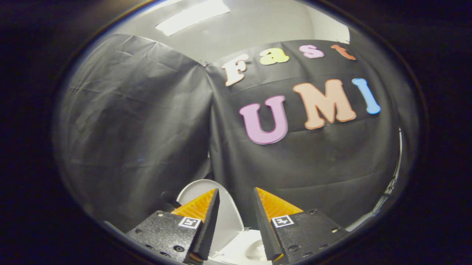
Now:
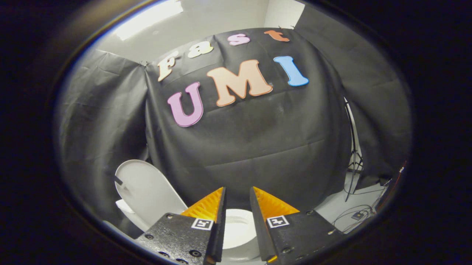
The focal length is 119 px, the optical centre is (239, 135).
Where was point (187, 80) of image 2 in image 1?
[268, 91]
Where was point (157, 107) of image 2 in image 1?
[224, 115]
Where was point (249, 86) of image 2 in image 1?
[336, 110]
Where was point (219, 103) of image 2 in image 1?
[308, 125]
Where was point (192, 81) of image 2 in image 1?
[274, 94]
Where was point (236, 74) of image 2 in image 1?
[324, 94]
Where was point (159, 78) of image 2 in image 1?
[227, 83]
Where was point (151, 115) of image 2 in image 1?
[217, 124]
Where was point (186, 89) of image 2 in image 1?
[266, 102]
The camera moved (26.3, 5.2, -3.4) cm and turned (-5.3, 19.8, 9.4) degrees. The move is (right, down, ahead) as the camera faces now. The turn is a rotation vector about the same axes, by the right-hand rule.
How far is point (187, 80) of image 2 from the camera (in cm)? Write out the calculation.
Same point in image 1: (268, 91)
Lens distortion: too large to triangulate
Estimated depth ≈ 73.8 cm
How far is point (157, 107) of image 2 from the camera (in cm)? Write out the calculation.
Same point in image 1: (224, 115)
Lens distortion: too large to triangulate
Estimated depth ≈ 76.6 cm
